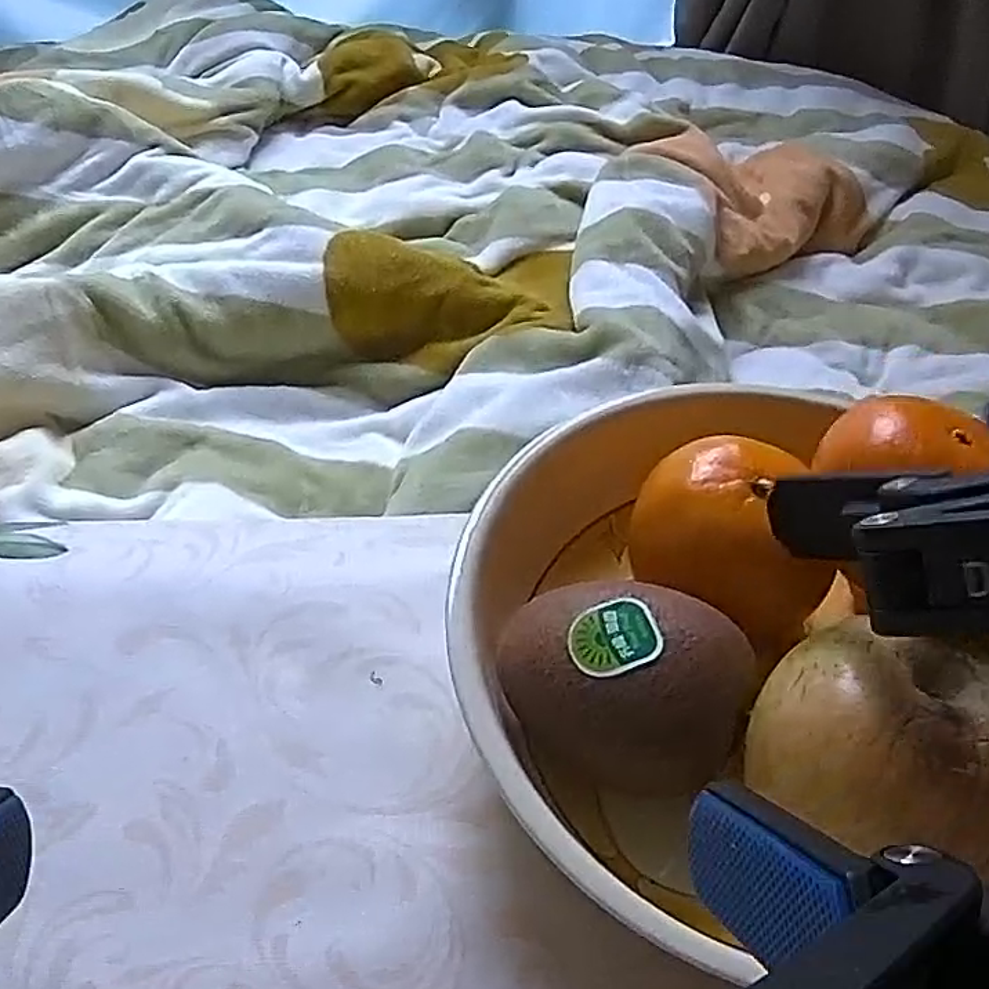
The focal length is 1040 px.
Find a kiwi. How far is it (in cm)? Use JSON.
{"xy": [629, 684], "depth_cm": 21.6}
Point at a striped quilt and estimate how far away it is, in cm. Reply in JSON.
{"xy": [221, 254], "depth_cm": 68.5}
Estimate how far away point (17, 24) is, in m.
1.240
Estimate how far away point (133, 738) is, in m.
0.259
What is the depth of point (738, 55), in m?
1.187
